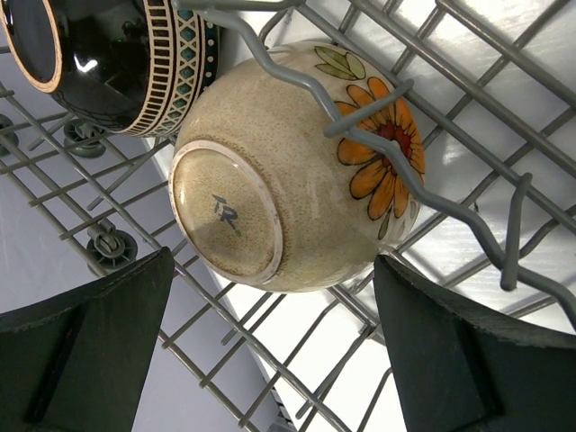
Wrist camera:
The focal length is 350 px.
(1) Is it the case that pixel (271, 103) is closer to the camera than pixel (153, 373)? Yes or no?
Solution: yes
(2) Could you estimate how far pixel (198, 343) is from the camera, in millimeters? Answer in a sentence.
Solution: Pixel (198, 343) sits about 365 mm away.
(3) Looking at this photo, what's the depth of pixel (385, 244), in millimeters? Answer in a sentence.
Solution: It's about 144 mm away.
